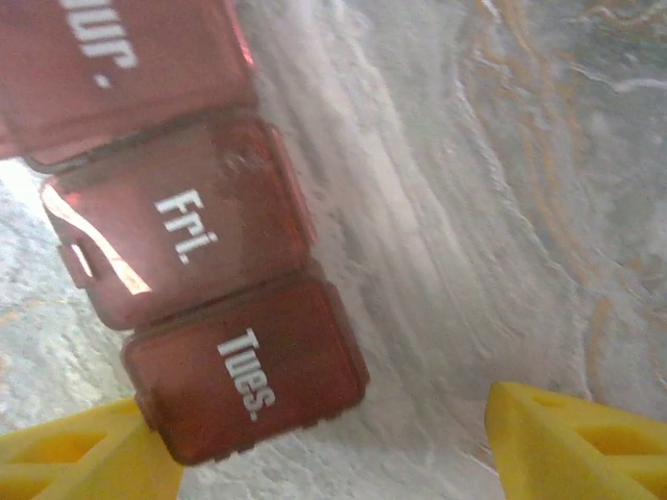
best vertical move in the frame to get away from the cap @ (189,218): down
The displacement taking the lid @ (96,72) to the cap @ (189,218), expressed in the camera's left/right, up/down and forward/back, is 0.4 inches right, 0.8 inches down and 0.3 inches forward.
